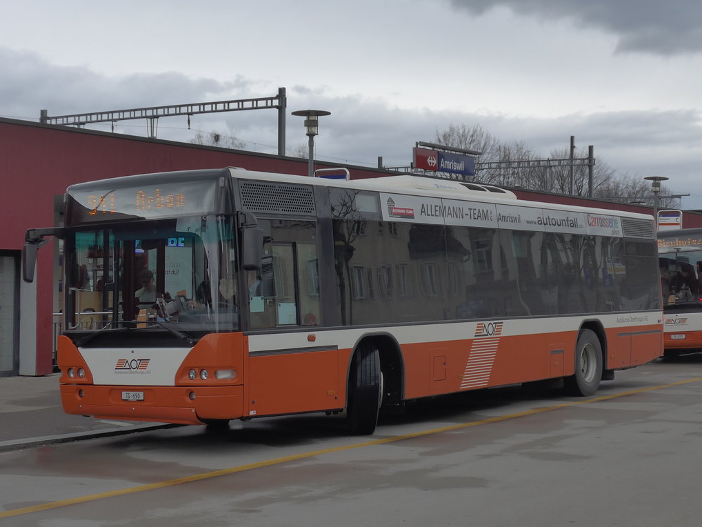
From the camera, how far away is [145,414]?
1053 centimetres

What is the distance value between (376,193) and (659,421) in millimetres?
4656

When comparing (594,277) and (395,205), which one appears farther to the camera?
(594,277)

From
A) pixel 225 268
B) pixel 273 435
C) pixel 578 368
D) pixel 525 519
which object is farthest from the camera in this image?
pixel 578 368

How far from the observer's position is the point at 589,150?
5406cm

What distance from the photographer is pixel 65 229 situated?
1135 cm

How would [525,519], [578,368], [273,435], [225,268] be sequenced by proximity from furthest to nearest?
[578,368], [273,435], [225,268], [525,519]

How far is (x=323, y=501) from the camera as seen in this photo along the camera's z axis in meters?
8.10

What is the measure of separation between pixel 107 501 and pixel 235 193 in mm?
3586

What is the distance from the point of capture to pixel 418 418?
552 inches

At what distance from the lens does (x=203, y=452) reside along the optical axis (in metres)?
11.0

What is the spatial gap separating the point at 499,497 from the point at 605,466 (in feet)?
6.22

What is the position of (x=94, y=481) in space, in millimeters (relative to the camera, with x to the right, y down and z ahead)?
(-2284, 1939, 9162)

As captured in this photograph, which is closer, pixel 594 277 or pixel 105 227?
pixel 105 227

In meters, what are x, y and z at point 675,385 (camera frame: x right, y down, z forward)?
(5.76, 2.16, 18.41)

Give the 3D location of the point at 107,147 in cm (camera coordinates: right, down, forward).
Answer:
(-467, -223, 1964)

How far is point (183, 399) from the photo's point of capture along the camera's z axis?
1032 cm

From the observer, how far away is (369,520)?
7.38 meters

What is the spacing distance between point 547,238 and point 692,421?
3814mm

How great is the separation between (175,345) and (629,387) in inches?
410

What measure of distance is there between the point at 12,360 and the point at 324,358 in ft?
30.6

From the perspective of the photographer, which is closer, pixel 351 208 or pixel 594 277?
pixel 351 208

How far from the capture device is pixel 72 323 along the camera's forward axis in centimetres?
1126
